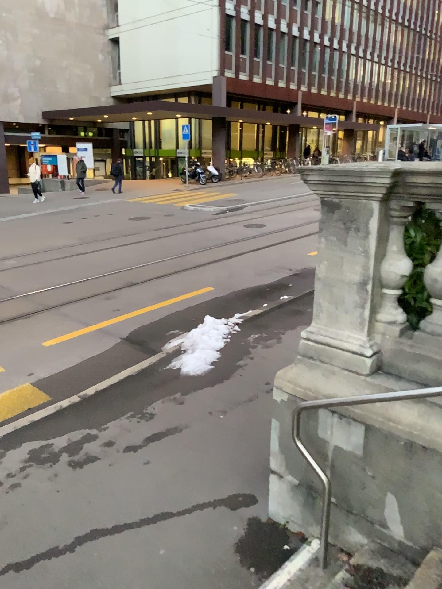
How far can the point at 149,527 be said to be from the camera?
9.88 ft

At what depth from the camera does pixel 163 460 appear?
3.64 meters

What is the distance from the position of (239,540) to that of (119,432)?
153cm

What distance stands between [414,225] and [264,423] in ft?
7.21

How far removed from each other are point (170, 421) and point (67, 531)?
1.32 meters

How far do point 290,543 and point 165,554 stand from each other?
0.72 meters

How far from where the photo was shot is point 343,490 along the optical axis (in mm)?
2645

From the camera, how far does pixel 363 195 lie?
2.37m

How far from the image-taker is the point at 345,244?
99.3 inches

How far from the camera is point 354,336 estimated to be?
2.61 metres

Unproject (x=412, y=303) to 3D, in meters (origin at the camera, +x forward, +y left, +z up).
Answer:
(2.57, -1.01, -0.08)

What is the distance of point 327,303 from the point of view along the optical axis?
267 cm

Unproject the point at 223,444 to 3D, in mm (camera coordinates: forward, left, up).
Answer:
(3785, -25, -1214)

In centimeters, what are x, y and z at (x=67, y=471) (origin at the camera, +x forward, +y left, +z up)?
(357, 112, -135)

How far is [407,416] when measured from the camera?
2.35 metres

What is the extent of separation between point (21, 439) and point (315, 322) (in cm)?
275

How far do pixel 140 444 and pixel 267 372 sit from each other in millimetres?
1631

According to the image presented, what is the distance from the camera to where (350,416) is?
8.23ft
